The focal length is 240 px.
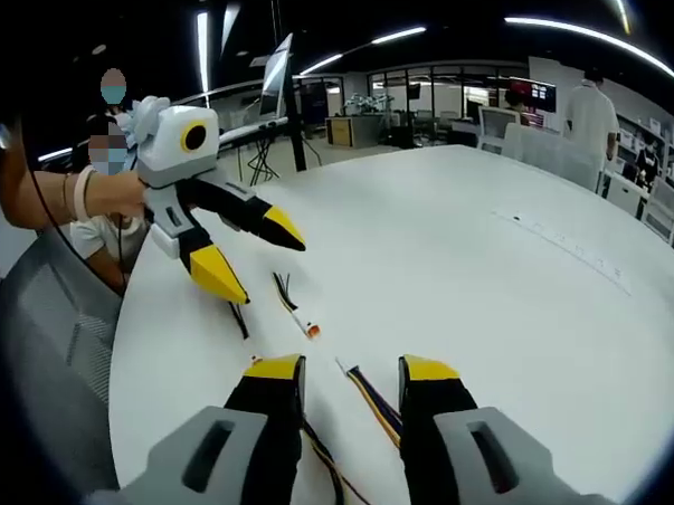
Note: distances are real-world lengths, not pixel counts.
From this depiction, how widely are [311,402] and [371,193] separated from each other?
1.191ft

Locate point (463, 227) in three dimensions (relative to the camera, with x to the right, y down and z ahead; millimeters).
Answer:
(175, -36, 292)

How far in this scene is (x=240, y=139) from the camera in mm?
496

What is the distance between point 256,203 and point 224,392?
154mm

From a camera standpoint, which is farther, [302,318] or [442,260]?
[442,260]

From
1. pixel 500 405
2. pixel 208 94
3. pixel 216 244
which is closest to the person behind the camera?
pixel 500 405

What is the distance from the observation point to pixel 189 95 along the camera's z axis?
4177mm

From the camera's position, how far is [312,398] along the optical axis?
137 millimetres

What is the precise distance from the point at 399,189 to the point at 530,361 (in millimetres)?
372

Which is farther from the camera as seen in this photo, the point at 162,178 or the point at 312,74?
the point at 312,74

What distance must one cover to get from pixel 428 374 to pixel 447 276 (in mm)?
155

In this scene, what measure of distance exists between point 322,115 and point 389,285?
6126mm

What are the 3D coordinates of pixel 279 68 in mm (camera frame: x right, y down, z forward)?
(-160, -494, 476)

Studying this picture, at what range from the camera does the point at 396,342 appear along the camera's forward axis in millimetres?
167

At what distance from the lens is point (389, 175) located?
0.504 m

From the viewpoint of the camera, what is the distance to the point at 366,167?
58.9cm

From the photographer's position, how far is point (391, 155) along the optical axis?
0.686 meters

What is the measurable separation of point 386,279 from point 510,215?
0.270 meters

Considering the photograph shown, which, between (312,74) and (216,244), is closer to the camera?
(216,244)

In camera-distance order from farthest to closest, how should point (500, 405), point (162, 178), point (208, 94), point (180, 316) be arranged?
point (208, 94)
point (180, 316)
point (162, 178)
point (500, 405)

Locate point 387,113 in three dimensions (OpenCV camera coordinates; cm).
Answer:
(113.7, -325.6, 471.2)

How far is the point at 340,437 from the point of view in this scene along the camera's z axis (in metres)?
0.112

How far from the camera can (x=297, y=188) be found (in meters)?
0.496
